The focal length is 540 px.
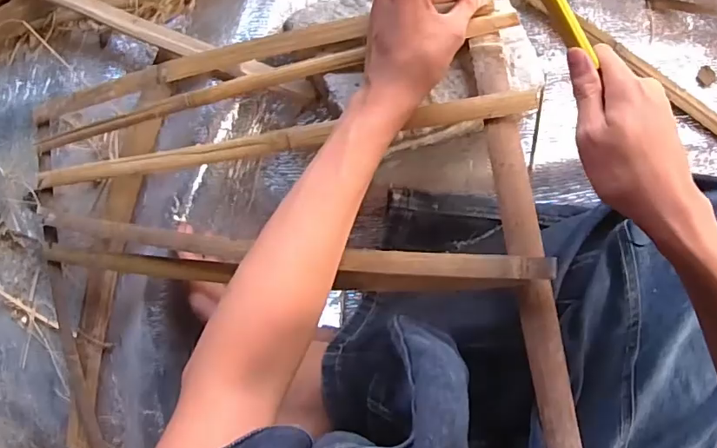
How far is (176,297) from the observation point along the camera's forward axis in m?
0.52

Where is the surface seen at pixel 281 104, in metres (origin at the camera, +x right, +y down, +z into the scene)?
(-0.083, -0.121, 0.548)

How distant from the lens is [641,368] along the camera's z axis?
40.2 cm

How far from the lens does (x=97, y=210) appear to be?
0.56m

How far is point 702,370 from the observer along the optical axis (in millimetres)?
400

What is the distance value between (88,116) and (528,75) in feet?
1.59

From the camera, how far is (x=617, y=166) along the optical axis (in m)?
0.30

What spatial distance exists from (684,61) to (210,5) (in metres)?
0.55

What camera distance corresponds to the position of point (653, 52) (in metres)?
0.51

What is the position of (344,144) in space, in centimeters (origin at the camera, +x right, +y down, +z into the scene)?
(-1.0, -5.5, 37.5)

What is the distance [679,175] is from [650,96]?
56mm

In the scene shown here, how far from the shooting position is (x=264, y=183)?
0.55 m

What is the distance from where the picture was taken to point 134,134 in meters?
0.55

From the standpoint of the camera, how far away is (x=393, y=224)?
0.52 metres

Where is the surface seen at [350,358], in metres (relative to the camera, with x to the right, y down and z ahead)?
(-0.011, 0.121, 0.474)

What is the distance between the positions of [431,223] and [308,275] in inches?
7.73
